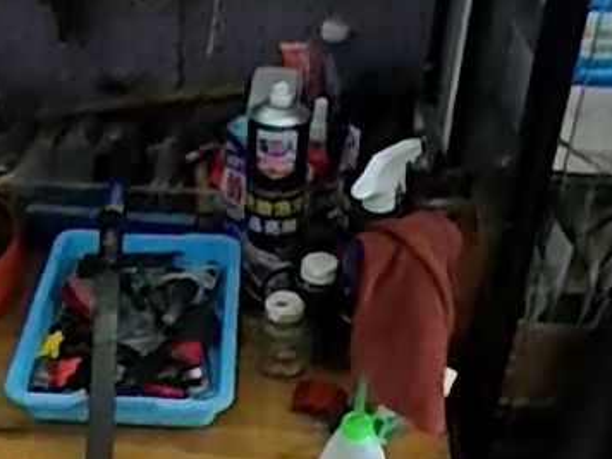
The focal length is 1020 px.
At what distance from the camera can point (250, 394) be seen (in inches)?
45.68

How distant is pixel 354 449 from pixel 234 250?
403 millimetres

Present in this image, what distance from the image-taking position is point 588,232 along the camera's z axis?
1058mm

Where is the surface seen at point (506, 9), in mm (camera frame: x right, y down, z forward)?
(262, -289, 1414)

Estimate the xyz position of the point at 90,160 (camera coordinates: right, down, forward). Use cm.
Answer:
(-33.1, -10.6, 156.3)

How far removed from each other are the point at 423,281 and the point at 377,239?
0.187 ft

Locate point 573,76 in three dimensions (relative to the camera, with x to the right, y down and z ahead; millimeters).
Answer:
(233, -133, 941)

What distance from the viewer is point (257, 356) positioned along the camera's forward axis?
1176mm

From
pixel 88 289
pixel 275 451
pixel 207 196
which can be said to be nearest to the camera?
pixel 275 451

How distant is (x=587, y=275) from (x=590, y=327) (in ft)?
0.188

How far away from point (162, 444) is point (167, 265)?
1.003 feet

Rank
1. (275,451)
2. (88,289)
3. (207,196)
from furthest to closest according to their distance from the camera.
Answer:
(207,196) > (88,289) > (275,451)

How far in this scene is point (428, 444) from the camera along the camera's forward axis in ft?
3.329

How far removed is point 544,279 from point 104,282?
0.467 meters

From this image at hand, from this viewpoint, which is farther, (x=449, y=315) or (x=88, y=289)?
(x=88, y=289)

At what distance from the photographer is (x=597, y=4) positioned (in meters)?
0.927

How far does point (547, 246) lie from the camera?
1068 mm

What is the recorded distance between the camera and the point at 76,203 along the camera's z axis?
1.355m

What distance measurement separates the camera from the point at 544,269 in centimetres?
108.2

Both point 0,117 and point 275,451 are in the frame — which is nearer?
point 275,451

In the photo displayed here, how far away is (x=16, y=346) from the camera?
111.0 cm

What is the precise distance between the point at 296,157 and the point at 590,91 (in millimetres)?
339

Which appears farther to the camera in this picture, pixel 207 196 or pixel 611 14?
pixel 207 196
